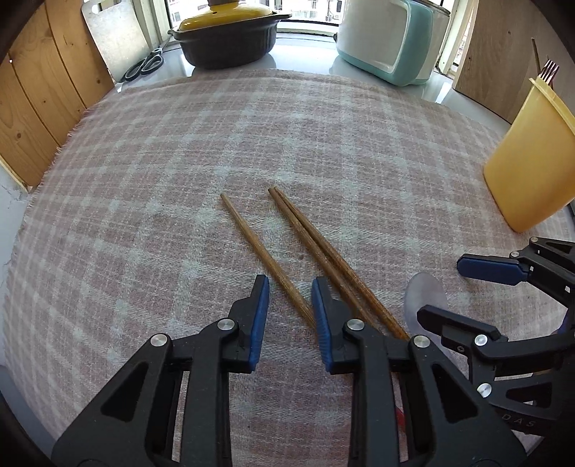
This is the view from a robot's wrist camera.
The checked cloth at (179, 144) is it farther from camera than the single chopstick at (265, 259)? yes
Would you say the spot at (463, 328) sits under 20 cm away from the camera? yes
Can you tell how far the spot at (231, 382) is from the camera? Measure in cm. Maybe 10.1 cm.
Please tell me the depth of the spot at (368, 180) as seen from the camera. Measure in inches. The camera is 6.4 in from the spot at (368, 180).
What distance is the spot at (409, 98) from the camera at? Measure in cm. Estimated at 22.9 cm.
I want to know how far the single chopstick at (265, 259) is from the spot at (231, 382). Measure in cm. Somewhere around 7.9 cm.
